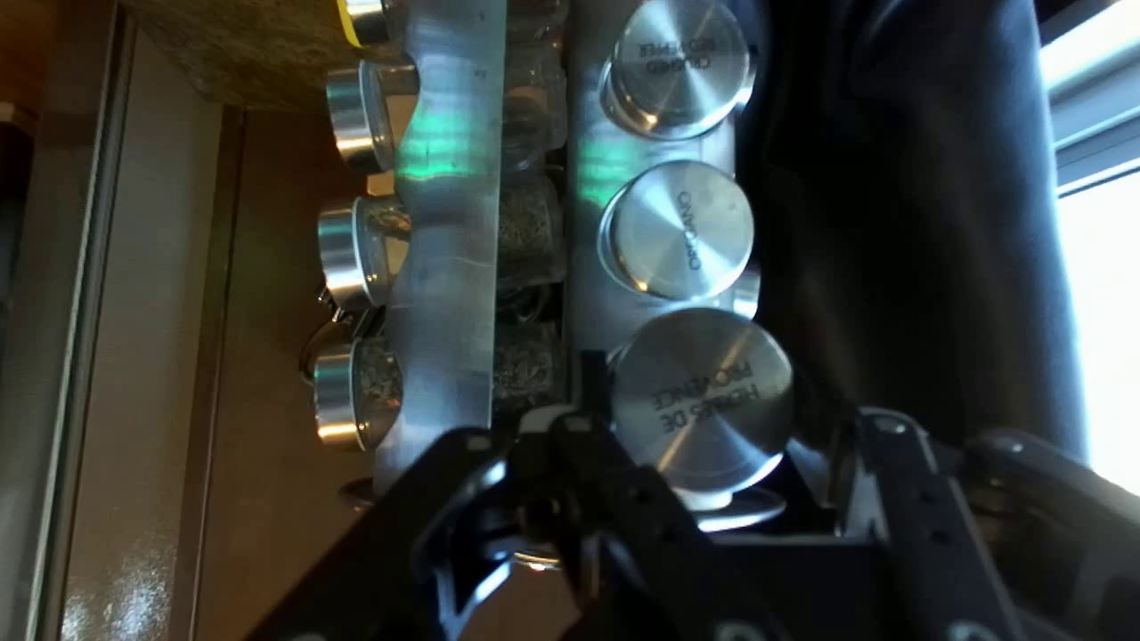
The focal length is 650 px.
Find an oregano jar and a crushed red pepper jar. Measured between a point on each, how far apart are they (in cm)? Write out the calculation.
Oregano jar: at (683, 230), depth ≈ 20.6 cm
Crushed red pepper jar: at (683, 57), depth ≈ 22.0 cm
Gap across the image ≈ 6.0 cm
Depth gap = 22.0 - 20.6 = 1.4 cm
Total distance = sqrt(gap across the image^2 + depth gap^2) = sqrt(6.0^2 + 1.4^2) = 6.2 cm
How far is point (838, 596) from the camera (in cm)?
8.5
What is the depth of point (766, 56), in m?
0.391
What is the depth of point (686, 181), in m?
0.208
